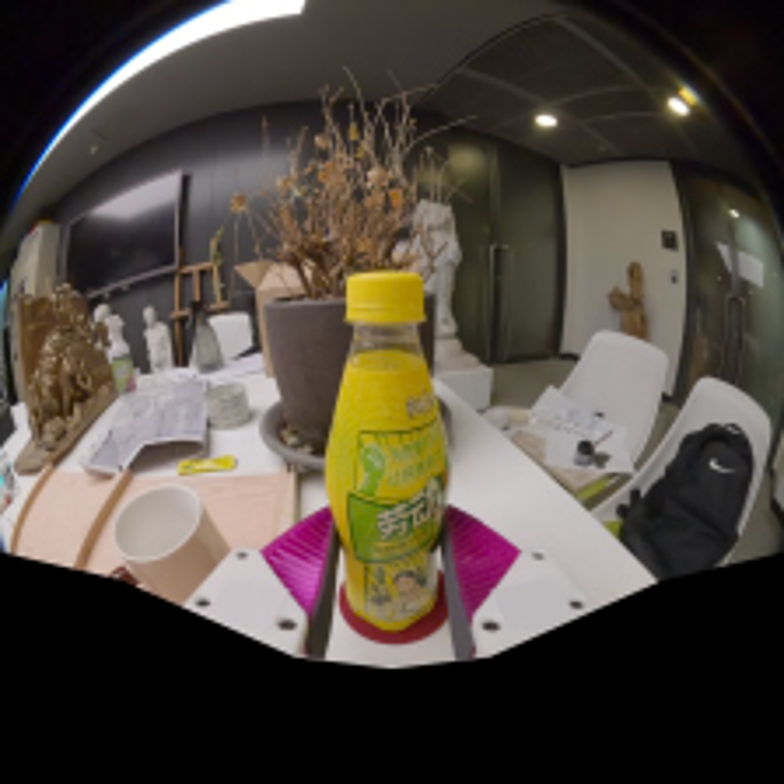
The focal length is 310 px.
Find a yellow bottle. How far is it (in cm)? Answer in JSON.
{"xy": [386, 470], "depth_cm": 11.8}
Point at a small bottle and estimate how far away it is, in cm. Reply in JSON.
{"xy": [208, 358], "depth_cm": 75.9}
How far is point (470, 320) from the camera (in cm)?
300.0
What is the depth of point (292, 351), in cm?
32.0
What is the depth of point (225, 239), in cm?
189.1
